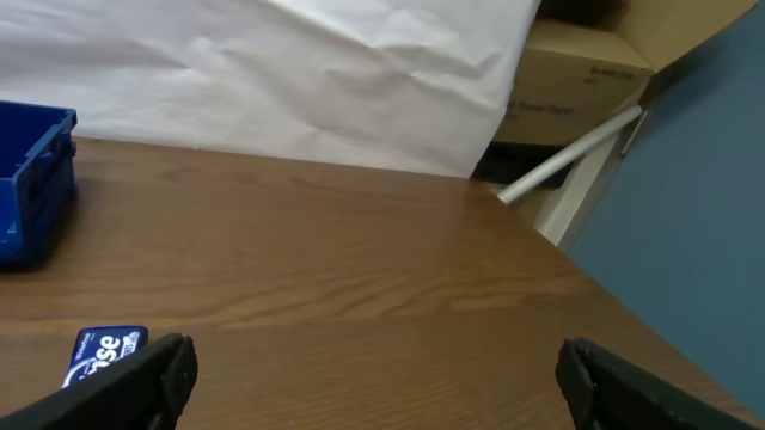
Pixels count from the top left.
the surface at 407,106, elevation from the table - 12 cm.
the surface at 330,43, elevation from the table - 19 cm.
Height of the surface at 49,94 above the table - 5 cm.
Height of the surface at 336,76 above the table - 14 cm.
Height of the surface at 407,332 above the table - 0 cm.
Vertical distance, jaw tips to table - 18 cm.
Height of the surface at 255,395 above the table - 0 cm.
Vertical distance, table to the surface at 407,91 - 14 cm.
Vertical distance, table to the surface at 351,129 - 7 cm.
